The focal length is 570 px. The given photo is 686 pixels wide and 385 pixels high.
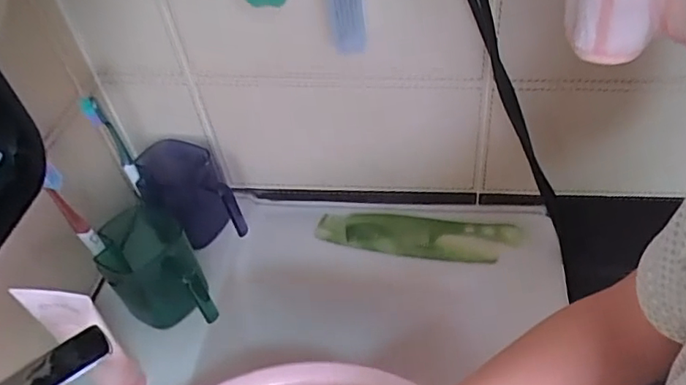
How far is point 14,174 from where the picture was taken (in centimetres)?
36.7

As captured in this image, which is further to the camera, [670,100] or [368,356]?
[368,356]

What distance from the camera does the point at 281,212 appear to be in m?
0.719

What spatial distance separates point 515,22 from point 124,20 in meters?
0.374

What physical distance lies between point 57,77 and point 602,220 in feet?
2.008

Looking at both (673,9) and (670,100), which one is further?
(670,100)

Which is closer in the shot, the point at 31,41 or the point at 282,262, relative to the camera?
the point at 31,41

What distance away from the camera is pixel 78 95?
0.608 m

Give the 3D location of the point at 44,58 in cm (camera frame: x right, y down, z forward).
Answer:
(-27.2, -12.2, 57.9)

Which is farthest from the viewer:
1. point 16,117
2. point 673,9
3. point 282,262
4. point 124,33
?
point 282,262

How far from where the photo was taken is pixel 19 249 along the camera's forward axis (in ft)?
1.810

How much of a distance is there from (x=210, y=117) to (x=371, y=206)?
8.27 inches

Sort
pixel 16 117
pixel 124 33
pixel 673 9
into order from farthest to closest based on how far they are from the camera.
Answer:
pixel 124 33 → pixel 16 117 → pixel 673 9

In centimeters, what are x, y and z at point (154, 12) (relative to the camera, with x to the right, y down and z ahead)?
(-17.3, -16.8, 57.7)

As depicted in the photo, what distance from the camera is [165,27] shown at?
0.587 meters

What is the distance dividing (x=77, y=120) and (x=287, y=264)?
10.12 inches

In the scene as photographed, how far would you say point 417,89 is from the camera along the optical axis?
57.8 cm

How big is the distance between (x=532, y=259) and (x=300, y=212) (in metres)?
0.286

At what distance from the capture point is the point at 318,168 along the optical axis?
68.0 cm

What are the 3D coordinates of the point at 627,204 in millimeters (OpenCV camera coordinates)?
(343, 14, 641)

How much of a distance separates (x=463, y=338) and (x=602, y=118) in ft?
0.996

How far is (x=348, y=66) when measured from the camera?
0.563 metres

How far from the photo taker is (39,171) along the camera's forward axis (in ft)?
1.230
